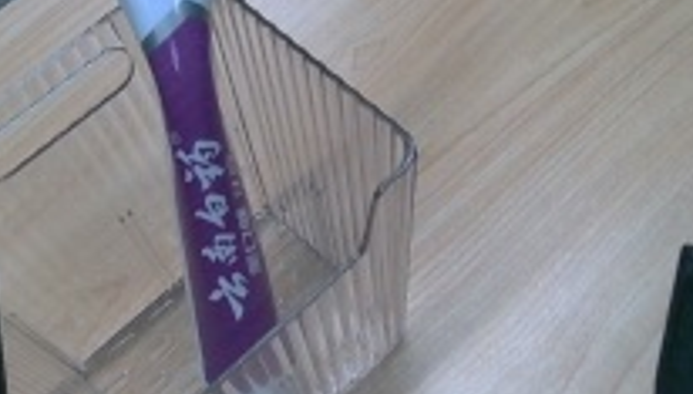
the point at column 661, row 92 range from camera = 0.30 meters.
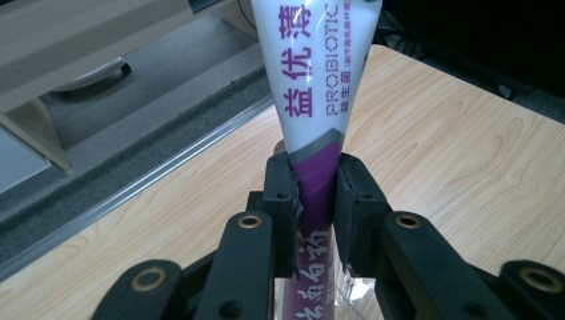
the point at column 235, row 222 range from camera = 0.07 meters.
